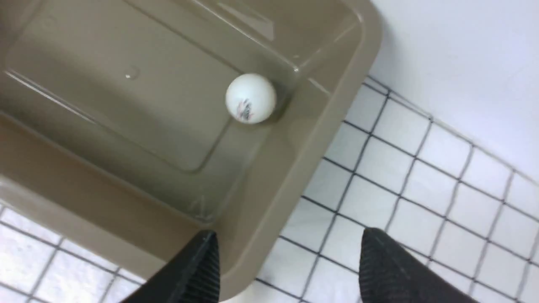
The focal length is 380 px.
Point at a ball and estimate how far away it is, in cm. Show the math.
Position in the image: (249, 97)
Edges: (225, 98), (276, 98)
Size in pixels = 276 - 225 = 51 px
Actual size ~ 4.0 cm
Distance from the camera = focal length * actual size / size in pixels = 380 * 4.0 / 51 = 29.8 cm
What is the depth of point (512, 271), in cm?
35.9
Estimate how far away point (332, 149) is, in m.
0.34
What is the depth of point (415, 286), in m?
0.08
